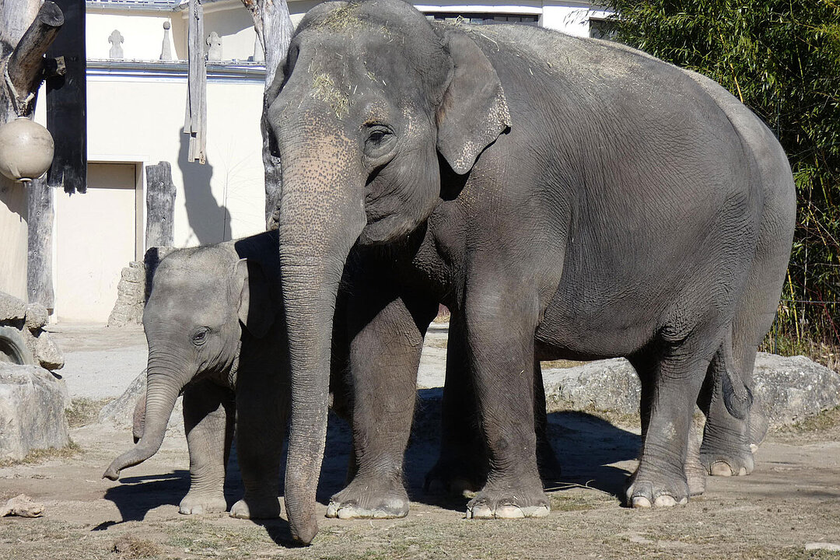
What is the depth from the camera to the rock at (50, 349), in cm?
1679.2
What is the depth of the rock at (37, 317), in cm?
1659.6
